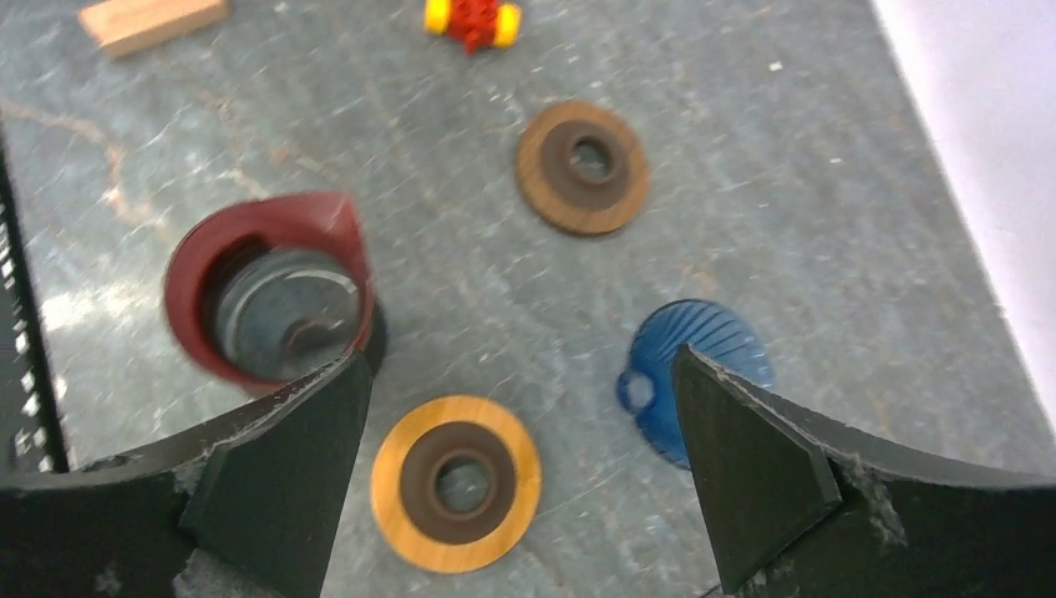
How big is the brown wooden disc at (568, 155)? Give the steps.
True size ≈ 9.8 cm
Edges: (533, 120), (631, 219)
Size in pixels = √((631 - 533)² + (219 - 120)²) = 139 px
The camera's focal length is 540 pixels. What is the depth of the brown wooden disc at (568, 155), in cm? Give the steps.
Depth = focal length · true size / size in pixels = 540 · 9.8 / 139 = 38.1 cm
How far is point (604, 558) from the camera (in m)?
0.342
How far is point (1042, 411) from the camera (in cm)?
47.7
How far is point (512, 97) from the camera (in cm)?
39.0
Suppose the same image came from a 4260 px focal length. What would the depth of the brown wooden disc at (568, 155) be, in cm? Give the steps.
Depth = focal length · true size / size in pixels = 4260 · 9.8 / 139 = 300.3 cm
